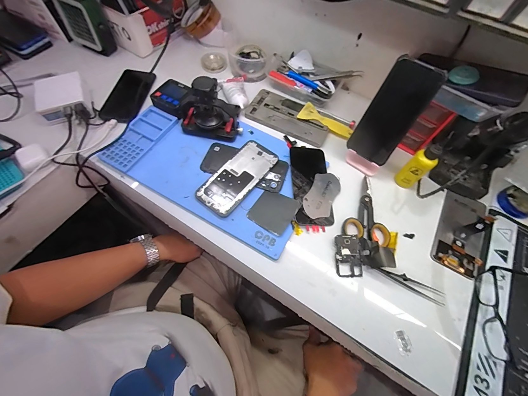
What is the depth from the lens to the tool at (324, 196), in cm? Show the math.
Opposite edges: (331, 173), (312, 219)
Physical span across the line of sight ~ 9.0 cm
Apparent span = sqrt((331 - 312)**2 + (219 - 173)**2) = 50 px
Focal length ~ 240 px
Depth = focal length * physical span / apparent span = 240 * 9.0 / 50 = 43.2 cm
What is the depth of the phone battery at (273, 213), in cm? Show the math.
Opposite edges: (284, 195), (262, 228)
Physical span across the line of sight ~ 6.8 cm
Apparent span = sqrt((284 - 262)**2 + (228 - 195)**2) = 40 px
Depth = focal length * physical span / apparent span = 240 * 6.8 / 40 = 40.8 cm
